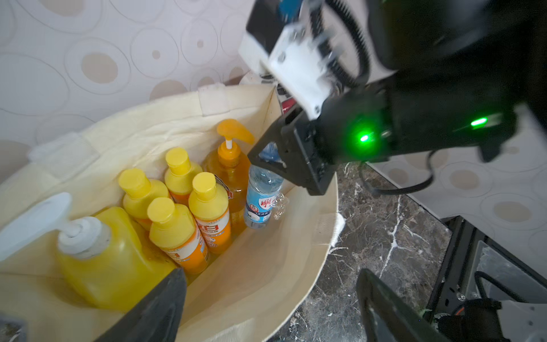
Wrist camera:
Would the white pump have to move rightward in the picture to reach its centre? yes
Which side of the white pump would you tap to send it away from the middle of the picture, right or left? right
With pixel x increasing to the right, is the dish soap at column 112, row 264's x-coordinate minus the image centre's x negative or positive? negative
